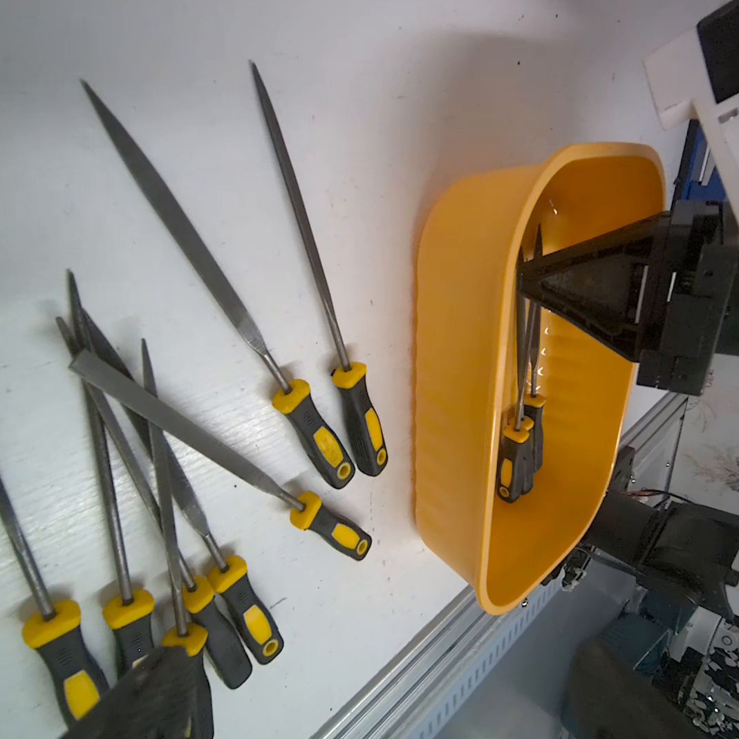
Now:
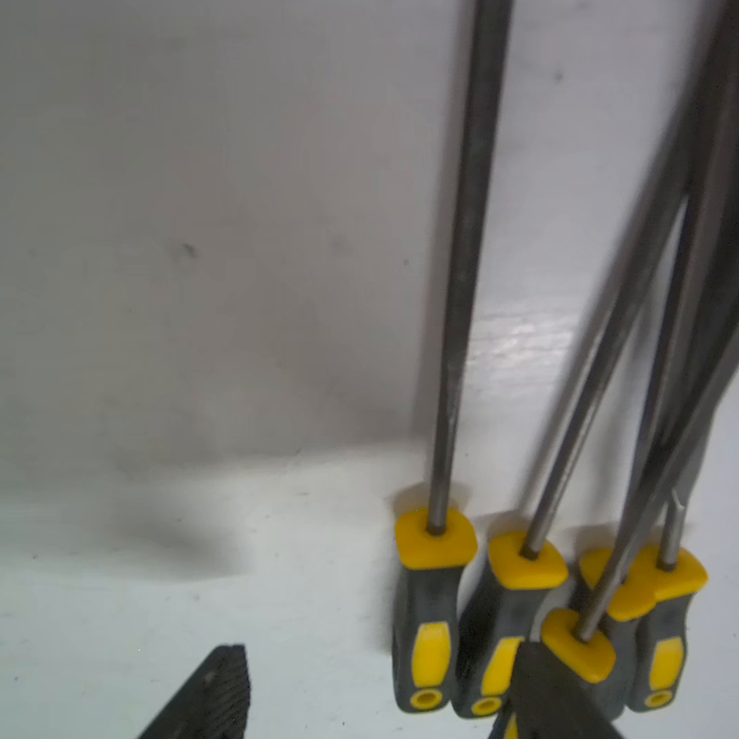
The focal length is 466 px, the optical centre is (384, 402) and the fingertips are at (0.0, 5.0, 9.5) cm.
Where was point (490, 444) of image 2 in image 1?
[72, 553]
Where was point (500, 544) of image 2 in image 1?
[110, 606]
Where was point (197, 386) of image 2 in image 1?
out of view
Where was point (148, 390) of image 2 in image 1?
out of view
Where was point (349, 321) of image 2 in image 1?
out of view
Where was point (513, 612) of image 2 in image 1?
[132, 641]
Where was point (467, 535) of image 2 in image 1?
[73, 609]
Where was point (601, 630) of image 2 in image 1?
[195, 623]
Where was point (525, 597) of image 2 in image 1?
[134, 628]
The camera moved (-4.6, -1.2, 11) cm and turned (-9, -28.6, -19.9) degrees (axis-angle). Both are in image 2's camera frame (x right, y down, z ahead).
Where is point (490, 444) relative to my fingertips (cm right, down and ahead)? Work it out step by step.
In image 1: (72, 553)
Lens distortion: small
Corrected for the turn = (72, 553) rotated by (9, 28.6, 19.9) degrees = (328, 400)
Parallax in x = 328 − 490 = -162 px
Pixels from centre = 328 − 384 = -56 px
Depth = (focal length × move right − pixels from centre × move ahead) ÷ parallax = (466 × (-4.6) − (-56) × 11) ÷ (-162) = (-2143.6 − (-616)) ÷ (-162) = -1527.6 ÷ (-162) = 9.4 cm
Right of the camera = (x − centre x) × depth ÷ focal length = (490 − 384) × 9.4 ÷ 466 = 2.1 cm
Down from the camera = (y − centre y) × depth ÷ focal length = (444 − 402) × 9.4 ÷ 466 = 0.8 cm
From the fingertips = (right, down, depth) − fingertips = (2.1, 0.8, 9.4) − (0.0, 5.0, 9.5) = (2.1, -4.2, -0.1) cm
Between the fingers? no
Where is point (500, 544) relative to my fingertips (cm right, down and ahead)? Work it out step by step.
In image 1: (110, 606)
Lens distortion: small
Corrected for the turn = (110, 606) rotated by (9, 28.6, 19.9) degrees = (340, 452)
Parallax in x = 340 − 500 = -160 px
Pixels from centre = 340 − 384 = -44 px
Depth = (focal length × move right − pixels from centre × move ahead) ÷ parallax = (466 × (-4.6) − (-44) × 11) ÷ (-160) = (-2143.6 − (-484)) ÷ (-160) = -1659.6 ÷ (-160) = 10.4 cm
Right of the camera ≈ 2.6 cm
Down from the camera ≈ 3.0 cm
From the fingertips = (right, down, depth) − fingertips = (2.6, 3.0, 10.4) − (0.0, 5.0, 9.5) = (2.6, -2.0, 0.9) cm
Between the fingers? no
